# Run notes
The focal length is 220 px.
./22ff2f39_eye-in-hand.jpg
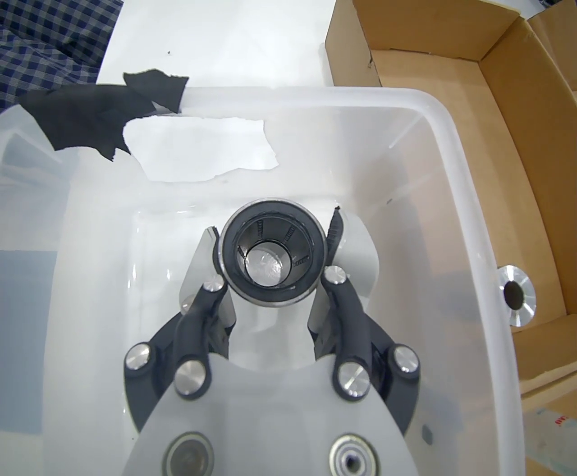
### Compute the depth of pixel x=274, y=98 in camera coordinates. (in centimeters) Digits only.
8.8

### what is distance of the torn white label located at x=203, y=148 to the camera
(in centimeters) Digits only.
10.9

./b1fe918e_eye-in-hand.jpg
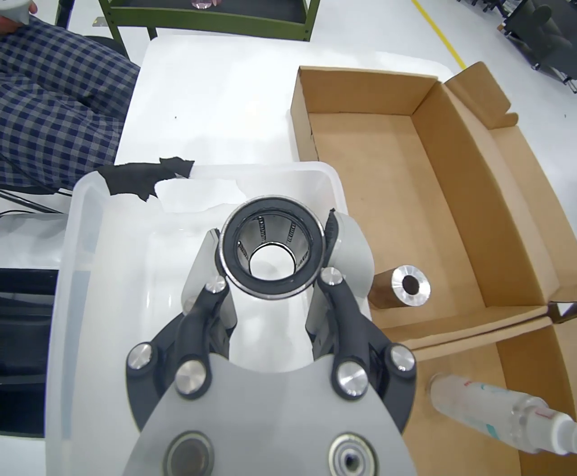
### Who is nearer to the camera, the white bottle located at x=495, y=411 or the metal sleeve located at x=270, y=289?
metal sleeve

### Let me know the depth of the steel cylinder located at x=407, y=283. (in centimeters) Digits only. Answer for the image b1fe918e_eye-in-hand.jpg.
20.0

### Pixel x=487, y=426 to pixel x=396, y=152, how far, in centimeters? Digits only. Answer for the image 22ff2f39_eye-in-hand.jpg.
12.5

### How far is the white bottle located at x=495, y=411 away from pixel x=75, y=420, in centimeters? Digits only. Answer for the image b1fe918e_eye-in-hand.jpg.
29.4

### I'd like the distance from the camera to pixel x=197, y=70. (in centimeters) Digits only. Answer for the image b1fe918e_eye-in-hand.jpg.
32.9

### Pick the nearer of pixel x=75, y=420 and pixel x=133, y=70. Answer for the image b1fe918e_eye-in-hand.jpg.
pixel x=75, y=420

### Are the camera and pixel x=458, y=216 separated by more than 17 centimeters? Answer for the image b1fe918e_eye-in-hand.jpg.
yep

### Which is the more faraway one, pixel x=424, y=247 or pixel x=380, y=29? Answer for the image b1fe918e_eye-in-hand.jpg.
pixel x=380, y=29

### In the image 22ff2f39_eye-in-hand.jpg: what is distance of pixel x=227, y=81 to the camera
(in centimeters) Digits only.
20.4

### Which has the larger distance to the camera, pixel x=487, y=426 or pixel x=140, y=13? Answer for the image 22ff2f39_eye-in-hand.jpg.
pixel x=140, y=13

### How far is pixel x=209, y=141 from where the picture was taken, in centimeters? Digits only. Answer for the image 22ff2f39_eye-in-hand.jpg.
10.5

